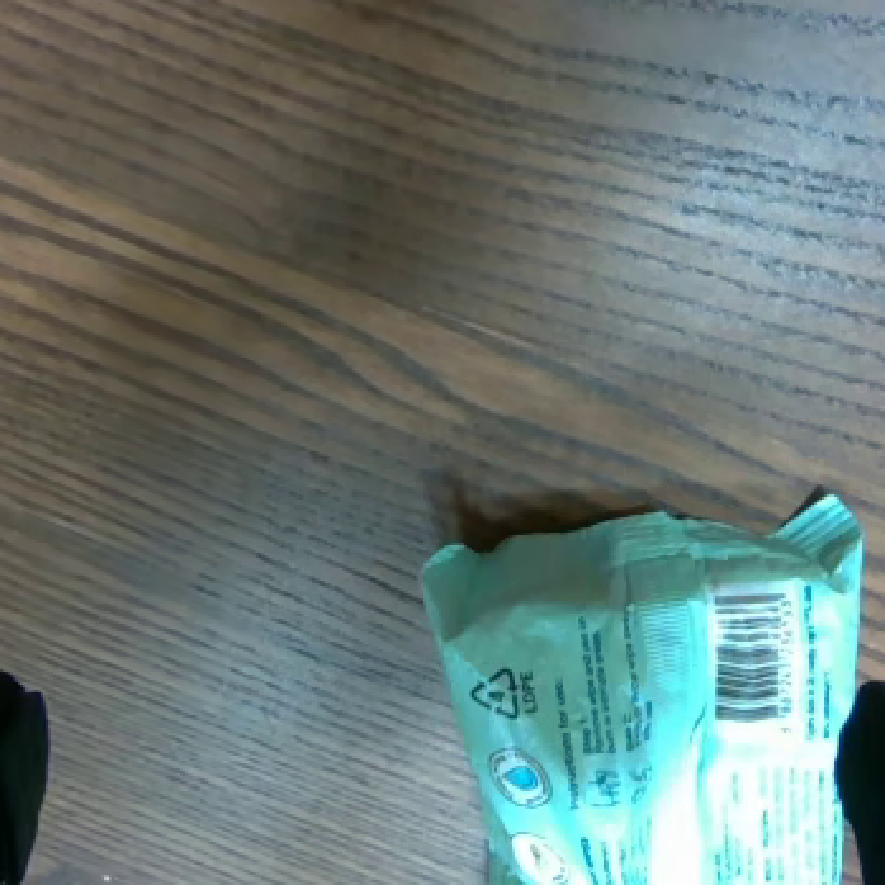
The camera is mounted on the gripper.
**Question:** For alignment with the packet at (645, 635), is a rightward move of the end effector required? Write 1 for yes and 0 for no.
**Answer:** 1

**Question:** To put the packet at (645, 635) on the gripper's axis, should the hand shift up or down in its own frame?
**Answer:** The gripper should go down.

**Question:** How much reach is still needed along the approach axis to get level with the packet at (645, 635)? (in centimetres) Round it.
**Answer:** 5 centimetres or so.

